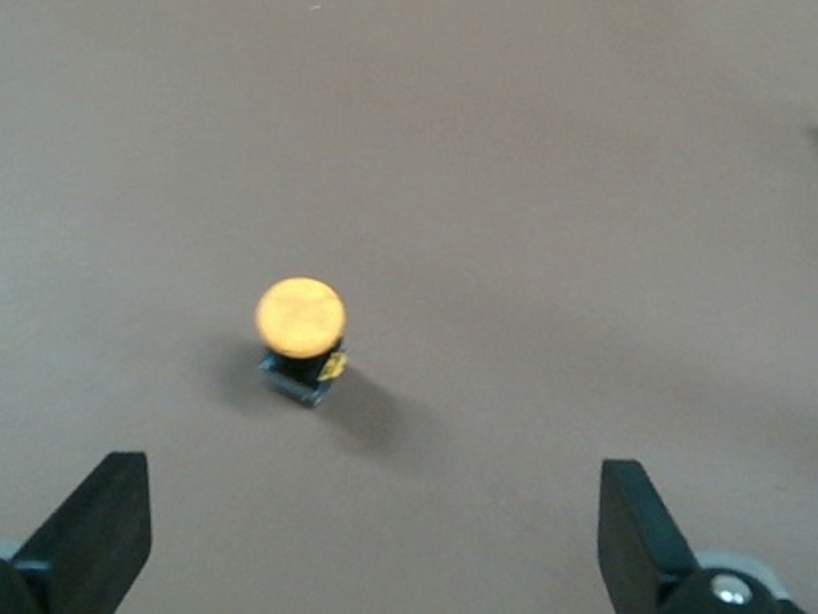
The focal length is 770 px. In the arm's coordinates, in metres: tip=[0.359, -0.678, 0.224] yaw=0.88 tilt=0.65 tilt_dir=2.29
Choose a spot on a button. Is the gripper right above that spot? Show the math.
Button: pixel (302, 333)
Going straight down, the gripper lands at: (348, 601)
Gap right in the picture ≈ -0.027 m
Gap up in the picture ≈ 0.105 m
Picture right, in the arm's axes = (cos(yaw), sin(yaw)) = (cos(0.88), sin(0.88)) = (0.637, 0.771)
Picture up, in the arm's axes = (-sin(yaw), cos(yaw)) = (-0.771, 0.637)
Move = gap right × picture right + gap up × picture up = -0.027 × (0.637, 0.771) + 0.105 × (-0.771, 0.637) = (-0.098, 0.046) m
Target = tip + move = (0.359, -0.678) + (-0.098, 0.046) = (0.261, -0.632) m
Length of the move = √((-0.098)² + 0.046²) = 0.108 m
Lined up (within 0.02 m)? 0.108 ≥ 0.02, so no
